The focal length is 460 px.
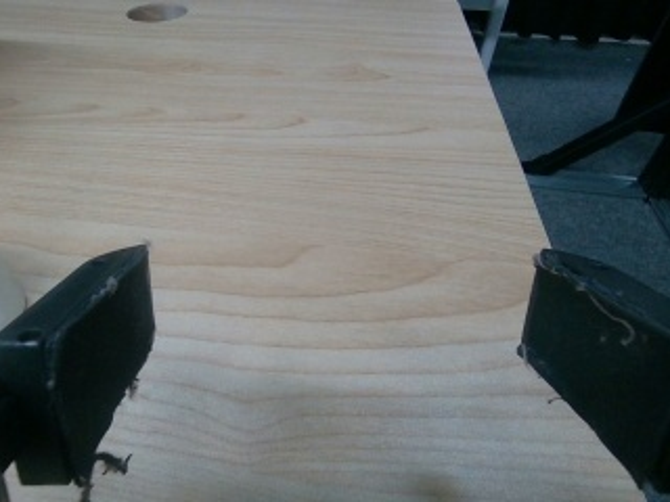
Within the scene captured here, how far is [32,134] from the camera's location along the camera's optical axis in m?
0.222

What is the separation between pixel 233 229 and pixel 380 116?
11.9 cm

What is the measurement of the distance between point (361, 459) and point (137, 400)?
6.4cm

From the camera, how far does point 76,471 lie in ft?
0.208

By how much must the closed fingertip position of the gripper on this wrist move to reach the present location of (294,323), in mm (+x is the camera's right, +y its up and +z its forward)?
(-12, -17, 37)

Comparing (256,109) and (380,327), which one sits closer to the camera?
(380,327)

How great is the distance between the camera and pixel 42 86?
10.26 inches

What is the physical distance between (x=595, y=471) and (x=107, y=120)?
0.256 metres

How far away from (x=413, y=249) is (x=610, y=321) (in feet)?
0.348

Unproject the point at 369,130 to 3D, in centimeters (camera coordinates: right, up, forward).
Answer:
(1.8, 6.4, 24.3)

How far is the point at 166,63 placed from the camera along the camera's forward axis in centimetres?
29.2

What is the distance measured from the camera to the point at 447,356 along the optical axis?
0.146 metres

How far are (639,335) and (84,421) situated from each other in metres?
0.083

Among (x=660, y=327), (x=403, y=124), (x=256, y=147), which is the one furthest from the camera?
(x=403, y=124)

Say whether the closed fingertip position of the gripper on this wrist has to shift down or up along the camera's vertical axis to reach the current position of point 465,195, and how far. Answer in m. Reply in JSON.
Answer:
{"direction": "up", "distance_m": 0.031}

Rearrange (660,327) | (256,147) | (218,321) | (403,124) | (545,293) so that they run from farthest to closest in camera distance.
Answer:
(403,124)
(256,147)
(218,321)
(545,293)
(660,327)

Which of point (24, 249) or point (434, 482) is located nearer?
point (434, 482)

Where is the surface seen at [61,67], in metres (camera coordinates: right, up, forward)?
(-0.179, 0.120, 0.281)

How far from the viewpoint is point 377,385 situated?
136mm

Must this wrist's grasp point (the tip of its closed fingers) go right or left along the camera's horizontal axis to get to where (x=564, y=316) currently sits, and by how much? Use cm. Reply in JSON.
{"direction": "right", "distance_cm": 4.2}

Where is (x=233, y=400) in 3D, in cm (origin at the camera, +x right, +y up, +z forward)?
(-2.9, -4.3, 12.8)

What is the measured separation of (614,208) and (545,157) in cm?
21.7

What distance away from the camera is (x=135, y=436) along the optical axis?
0.386 feet

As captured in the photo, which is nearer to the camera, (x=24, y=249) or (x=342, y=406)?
(x=342, y=406)

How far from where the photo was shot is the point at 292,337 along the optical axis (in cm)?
14.5

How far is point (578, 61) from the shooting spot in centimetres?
199.3

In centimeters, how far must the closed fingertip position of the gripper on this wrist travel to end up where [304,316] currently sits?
4.3
